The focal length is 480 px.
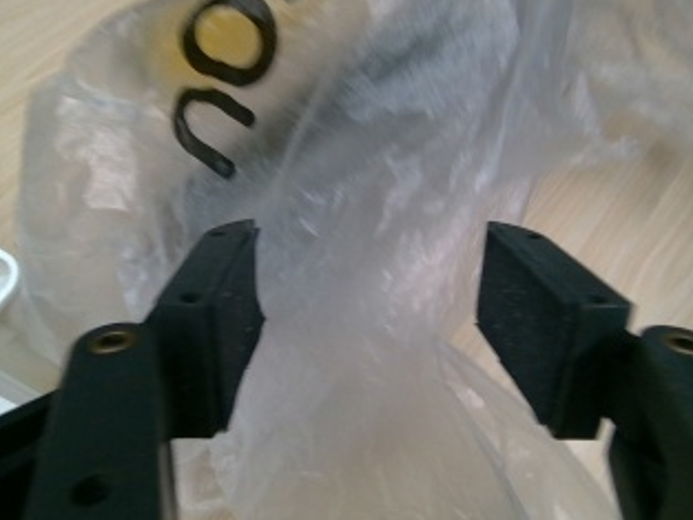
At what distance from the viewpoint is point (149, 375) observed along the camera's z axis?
63mm

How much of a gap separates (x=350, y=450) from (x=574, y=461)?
9.3cm

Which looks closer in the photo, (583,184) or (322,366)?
(322,366)

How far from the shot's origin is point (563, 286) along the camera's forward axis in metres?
0.08

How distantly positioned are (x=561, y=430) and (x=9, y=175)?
293 mm

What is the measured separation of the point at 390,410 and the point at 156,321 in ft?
0.49

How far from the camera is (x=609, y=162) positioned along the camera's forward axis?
0.909 ft

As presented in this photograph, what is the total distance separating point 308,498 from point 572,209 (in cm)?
19.8

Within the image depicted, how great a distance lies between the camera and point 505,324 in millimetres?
94

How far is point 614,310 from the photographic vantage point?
0.07 metres

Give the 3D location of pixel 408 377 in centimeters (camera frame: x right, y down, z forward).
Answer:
(2.7, 5.1, 20.9)

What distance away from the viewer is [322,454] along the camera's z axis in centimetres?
19.5

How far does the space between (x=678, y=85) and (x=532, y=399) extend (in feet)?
0.95

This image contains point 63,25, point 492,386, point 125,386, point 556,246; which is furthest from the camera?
point 63,25

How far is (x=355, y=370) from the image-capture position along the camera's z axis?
0.21 metres

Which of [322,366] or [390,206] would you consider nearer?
[322,366]

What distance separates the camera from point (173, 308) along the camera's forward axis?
0.239 ft

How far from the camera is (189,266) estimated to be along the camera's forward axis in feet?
0.28

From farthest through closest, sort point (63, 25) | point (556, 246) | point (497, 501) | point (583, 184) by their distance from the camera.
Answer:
point (63, 25) > point (583, 184) > point (497, 501) > point (556, 246)

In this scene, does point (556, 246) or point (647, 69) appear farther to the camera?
point (647, 69)

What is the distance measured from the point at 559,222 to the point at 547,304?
197 millimetres

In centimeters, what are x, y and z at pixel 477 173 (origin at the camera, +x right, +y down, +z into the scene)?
(6.7, -4.5, 25.0)

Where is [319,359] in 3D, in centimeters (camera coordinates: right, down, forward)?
(-1.2, 4.3, 20.8)
